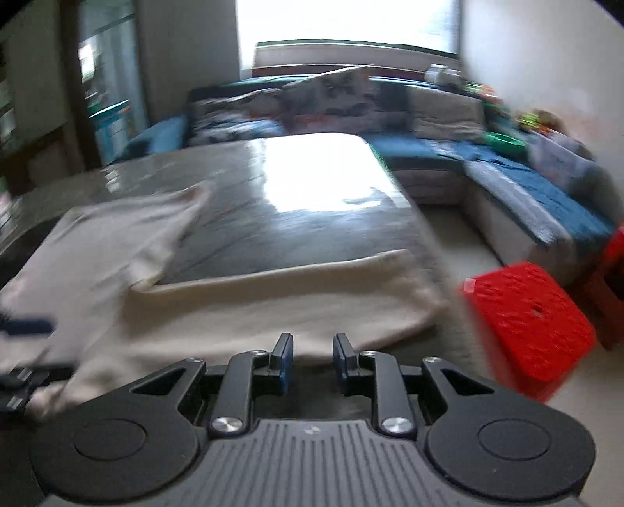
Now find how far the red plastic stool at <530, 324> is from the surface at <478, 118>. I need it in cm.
193.5 centimetres

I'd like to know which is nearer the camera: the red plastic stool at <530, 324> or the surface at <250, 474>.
the surface at <250, 474>

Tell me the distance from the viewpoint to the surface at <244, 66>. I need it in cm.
171.1 centimetres

